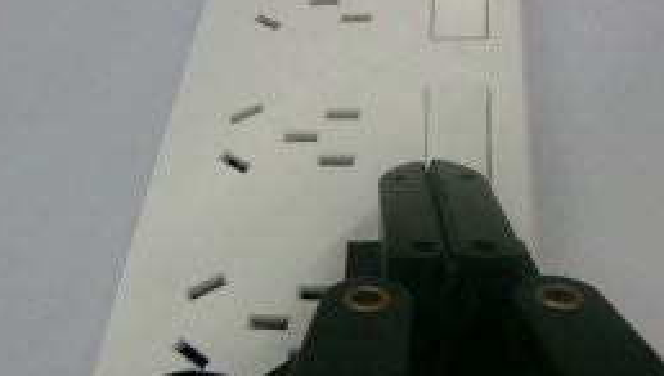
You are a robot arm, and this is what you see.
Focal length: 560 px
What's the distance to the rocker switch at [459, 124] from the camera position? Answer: approx. 0.128 meters
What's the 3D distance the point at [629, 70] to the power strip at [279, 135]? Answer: approx. 0.102 meters
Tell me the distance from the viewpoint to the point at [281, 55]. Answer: approx. 0.152 meters
